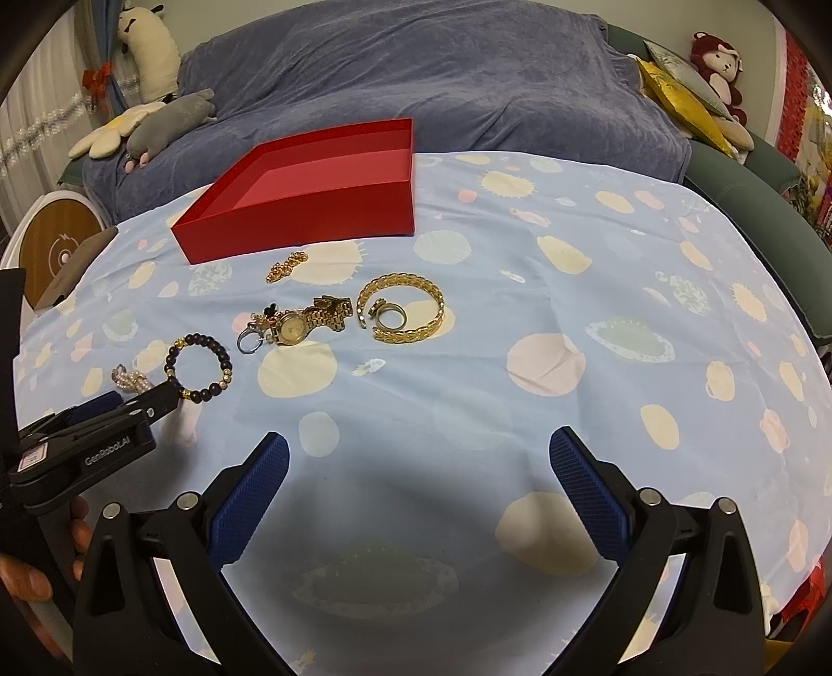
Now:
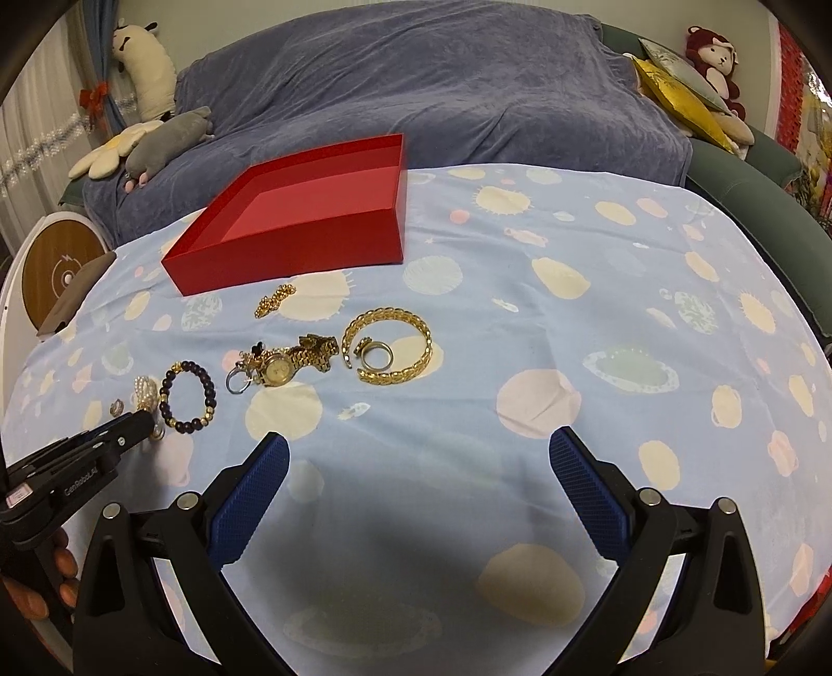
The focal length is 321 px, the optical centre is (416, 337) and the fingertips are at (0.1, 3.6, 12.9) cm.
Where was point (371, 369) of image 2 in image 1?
[386, 328]
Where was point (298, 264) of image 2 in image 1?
[310, 234]
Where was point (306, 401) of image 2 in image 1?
[321, 358]
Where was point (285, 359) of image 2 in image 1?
[300, 317]
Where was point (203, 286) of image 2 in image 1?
[211, 254]
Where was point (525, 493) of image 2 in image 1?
[537, 445]
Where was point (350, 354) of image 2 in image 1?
[365, 315]
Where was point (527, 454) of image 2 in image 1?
[536, 410]
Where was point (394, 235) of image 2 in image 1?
[406, 208]
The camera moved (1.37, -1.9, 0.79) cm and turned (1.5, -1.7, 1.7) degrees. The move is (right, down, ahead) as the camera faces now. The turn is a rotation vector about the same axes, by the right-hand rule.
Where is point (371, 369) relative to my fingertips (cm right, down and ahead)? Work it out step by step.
Same point in image 1: (386, 328)
Lens distortion: small
With the camera's turn undone = (386, 328) rotated by (-1.5, 1.7, -1.7) degrees = (395, 337)
Parallax in y = 337 - 369 = -32 px
Pixels from centre = 337 - 337 = 0 px
Depth = (focal length * move down - pixels from centre * move ahead) / parallax = (321 * (-1.9) - 0 * 0.79) / (-32) = (-609.9 - 0) / (-32) = -609.9 / (-32) = 19.1 cm
Right of the camera = (x - centre x) * depth / focal length = (371 - 416) * 19.1 / 321 = -2.7 cm
Down from the camera = (y - centre y) * depth / focal length = (369 - 337) * 19.1 / 321 = 1.9 cm
Offset = (right, down, depth) - fingertips = (-2.7, 1.9, 19.1) - (0.1, 3.6, 12.9) = (-2.8, -1.7, 6.2) cm
Between the fingers? no
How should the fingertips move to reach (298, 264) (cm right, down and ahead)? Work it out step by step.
Same point in image 1: (310, 234)
Lens distortion: small
With the camera's turn undone = (310, 234) rotated by (-1.5, 1.7, -1.7) degrees = (318, 247)
Parallax in x = 318 - 298 = 20 px
Pixels from centre = 318 - 416 = -98 px
Depth = (focal length * move right - pixels from centre * move ahead) / parallax = (321 * 1.37 - (-98) * 0.79) / 20 = (439.77 - (-77.42)) / 20 = 517.19 / 20 = 25.9 cm
Right of the camera: about -10.1 cm
Down from the camera: about -6.3 cm
Offset = (right, down, depth) - fingertips = (-10.1, -6.3, 25.9) - (0.1, 3.6, 12.9) = (-10.2, -9.9, 13.0) cm
Between the fingers? no
